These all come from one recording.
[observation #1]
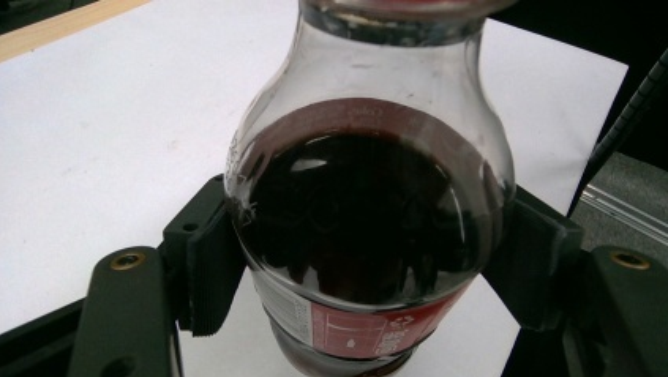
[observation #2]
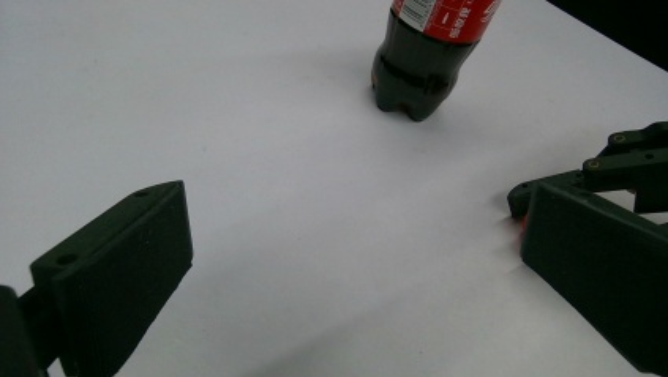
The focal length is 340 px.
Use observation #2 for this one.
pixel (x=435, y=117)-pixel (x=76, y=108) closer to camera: pixel (x=76, y=108)
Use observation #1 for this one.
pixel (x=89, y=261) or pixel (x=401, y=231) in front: pixel (x=401, y=231)
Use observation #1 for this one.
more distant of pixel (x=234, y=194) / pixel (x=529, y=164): pixel (x=529, y=164)
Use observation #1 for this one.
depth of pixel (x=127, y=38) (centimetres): 36.2
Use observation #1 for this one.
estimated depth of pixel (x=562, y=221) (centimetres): 7.7
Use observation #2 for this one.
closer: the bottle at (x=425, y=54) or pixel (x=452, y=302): pixel (x=452, y=302)
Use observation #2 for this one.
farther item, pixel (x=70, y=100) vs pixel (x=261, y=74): pixel (x=261, y=74)
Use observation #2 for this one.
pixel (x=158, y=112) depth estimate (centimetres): 20.5
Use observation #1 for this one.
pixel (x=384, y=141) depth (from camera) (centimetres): 6.6
